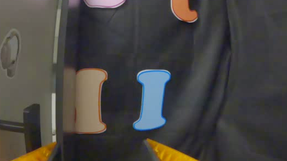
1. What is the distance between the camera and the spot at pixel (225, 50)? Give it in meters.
About 0.897 m.
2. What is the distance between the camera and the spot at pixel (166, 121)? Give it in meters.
About 0.848 m.
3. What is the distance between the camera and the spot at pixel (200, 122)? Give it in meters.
About 0.904 m.
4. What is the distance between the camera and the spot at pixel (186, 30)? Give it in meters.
About 0.820 m.
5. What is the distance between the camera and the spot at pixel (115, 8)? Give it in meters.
About 0.694 m.
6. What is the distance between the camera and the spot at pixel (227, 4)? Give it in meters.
About 0.901 m.
